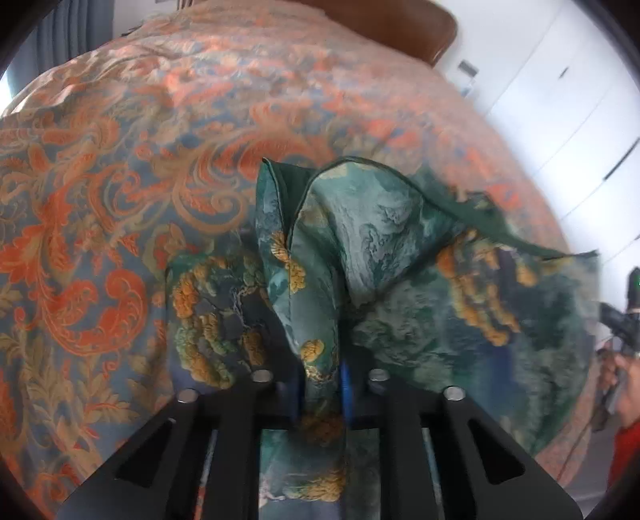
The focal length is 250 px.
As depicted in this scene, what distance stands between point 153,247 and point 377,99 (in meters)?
0.475

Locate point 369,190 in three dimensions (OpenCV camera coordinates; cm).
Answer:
(2.5, -3.8, 11.5)

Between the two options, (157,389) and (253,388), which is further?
(157,389)

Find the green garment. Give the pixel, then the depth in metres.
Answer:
(371, 256), 0.121 metres

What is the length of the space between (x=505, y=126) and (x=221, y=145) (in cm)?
227.4

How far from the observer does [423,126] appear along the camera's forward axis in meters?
0.396

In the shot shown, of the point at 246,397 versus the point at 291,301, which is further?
the point at 291,301

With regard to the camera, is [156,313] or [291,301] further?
[156,313]

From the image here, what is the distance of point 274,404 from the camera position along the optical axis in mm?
65

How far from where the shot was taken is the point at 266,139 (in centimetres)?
22.8

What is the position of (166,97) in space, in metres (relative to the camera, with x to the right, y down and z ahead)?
(-0.220, -0.248, 0.240)

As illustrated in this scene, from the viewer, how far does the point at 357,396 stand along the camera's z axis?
0.224 ft

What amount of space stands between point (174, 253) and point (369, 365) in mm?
145

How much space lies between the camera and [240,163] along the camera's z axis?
0.202 metres

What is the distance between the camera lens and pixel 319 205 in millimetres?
117

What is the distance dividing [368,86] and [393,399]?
596mm

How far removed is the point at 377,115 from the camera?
0.345 m

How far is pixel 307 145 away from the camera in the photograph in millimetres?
241
